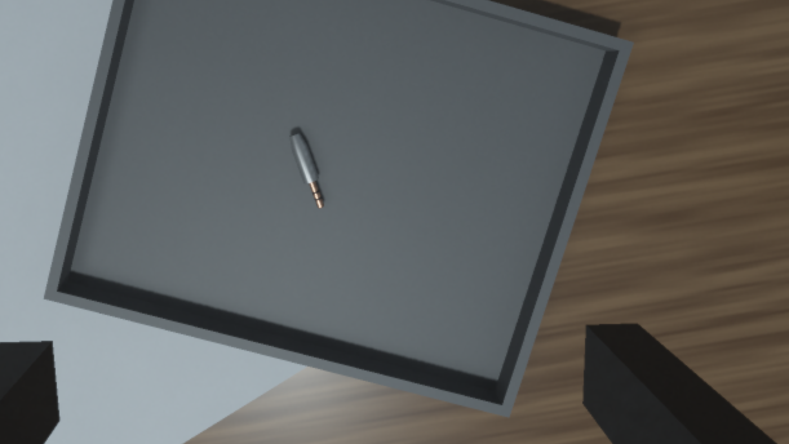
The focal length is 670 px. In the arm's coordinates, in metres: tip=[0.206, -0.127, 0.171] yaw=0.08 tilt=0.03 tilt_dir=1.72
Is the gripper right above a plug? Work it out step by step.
Plug: pixel (306, 165)
Where the gripper would land: (317, 176)
Offset right in the picture ~ -0.005 m
Offset up in the picture ~ 0.005 m
Picture right, in the arm's axes = (cos(yaw), sin(yaw)) = (cos(0.08), sin(0.08)) = (0.997, 0.080)
Picture up, in the arm's axes = (-sin(yaw), cos(yaw)) = (-0.080, 0.997)
Move = offset right * picture right + offset up * picture up = -0.005 * (0.997, 0.080) + 0.005 * (-0.080, 0.997) = (-0.005, 0.005) m
New position = tip + move = (0.206, -0.127) + (-0.005, 0.005) = (0.201, -0.122) m
Distance to move = sqrt((-0.005)**2 + 0.005**2) = 0.007 m
Lined up (within 0.02 m)? 0.007 < 0.02, so yes
